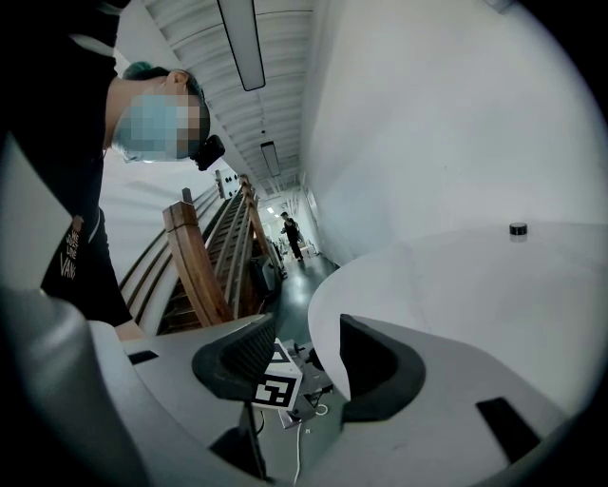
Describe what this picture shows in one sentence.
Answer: A fisheye view past two black gripper fingers shows a masked person in dark clothes leaning in at the left, a wooden staircase, a rounded white table with a small dark cylindrical object on it, and another person farther down a white-walled corridor.
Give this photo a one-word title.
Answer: Corridor
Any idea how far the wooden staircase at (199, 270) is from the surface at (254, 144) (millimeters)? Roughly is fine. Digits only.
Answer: 2366
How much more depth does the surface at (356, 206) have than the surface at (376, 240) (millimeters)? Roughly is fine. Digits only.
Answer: 165
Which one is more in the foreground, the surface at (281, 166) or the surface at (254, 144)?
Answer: surface at (254, 144)
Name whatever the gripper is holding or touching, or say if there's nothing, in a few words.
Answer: Nothing, the jaws are empty
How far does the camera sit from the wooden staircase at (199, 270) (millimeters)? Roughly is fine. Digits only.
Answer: 726
